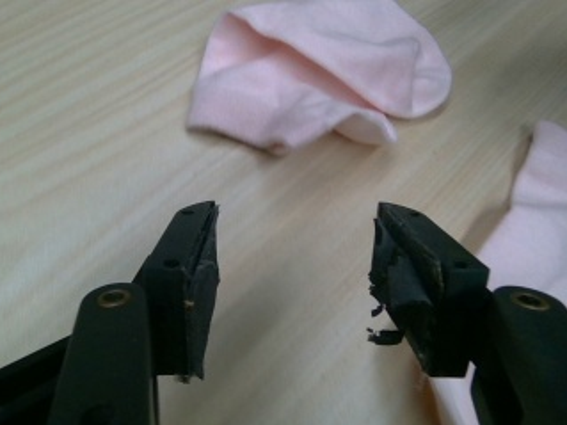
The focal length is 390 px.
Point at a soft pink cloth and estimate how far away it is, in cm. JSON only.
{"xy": [317, 66], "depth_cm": 17.3}
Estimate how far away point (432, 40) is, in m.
0.202
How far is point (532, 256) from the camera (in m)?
0.159
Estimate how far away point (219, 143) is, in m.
0.167
